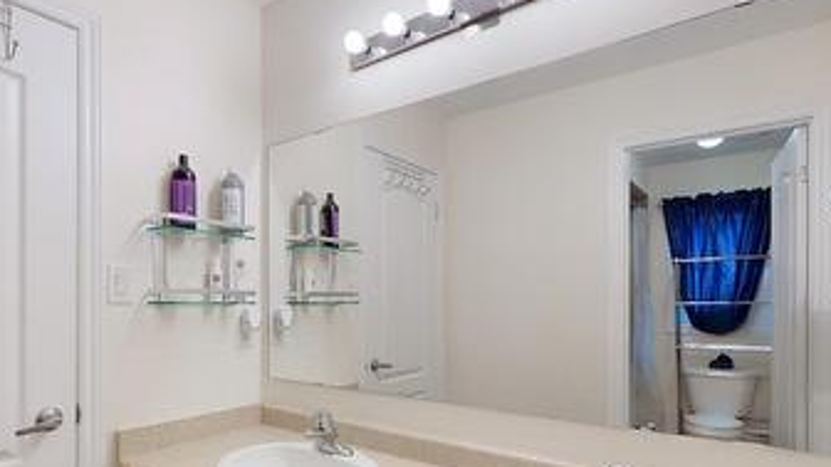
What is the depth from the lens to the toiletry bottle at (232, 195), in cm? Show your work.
Opposite edges: (233, 171), (232, 226)
Actual size parallel to the image plane ≈ 19.5 cm
Apparent size = √((233 - 232)² + (226 - 171)²) = 55 px
Focal length ≈ 540 px
Depth = focal length · actual size / apparent size = 540 · 19.5 / 55 = 191.5 cm
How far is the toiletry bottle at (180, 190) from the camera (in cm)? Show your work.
Opposite edges: (182, 153), (182, 228)
Actual size parallel to the image plane ≈ 24.7 cm
Apparent size = 228 - 153 = 75 px
Depth = focal length · actual size / apparent size = 540 · 24.7 / 75 = 177.8 cm
